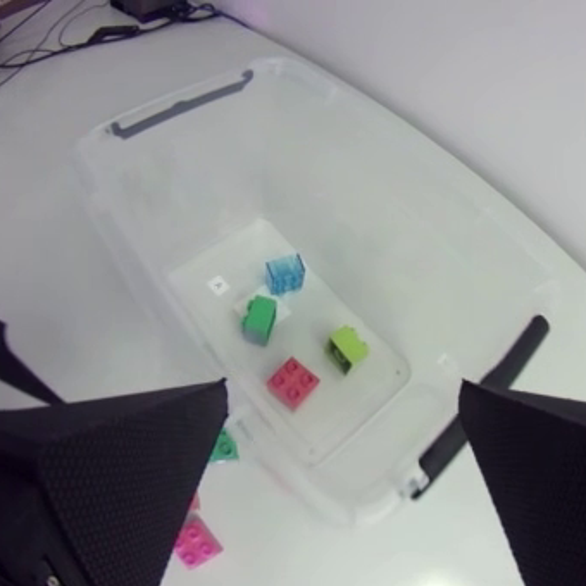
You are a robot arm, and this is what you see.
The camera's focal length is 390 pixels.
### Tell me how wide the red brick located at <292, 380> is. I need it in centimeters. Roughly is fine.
Looks like 3 cm.

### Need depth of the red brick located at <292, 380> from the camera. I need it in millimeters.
Somewhere near 309 mm.

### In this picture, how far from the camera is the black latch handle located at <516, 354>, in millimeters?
I'd say 174 mm.

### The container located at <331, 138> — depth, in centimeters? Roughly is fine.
Roughly 28 cm from the viewpoint.

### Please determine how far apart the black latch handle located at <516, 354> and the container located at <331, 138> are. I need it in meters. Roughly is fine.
I get 0.20 m.

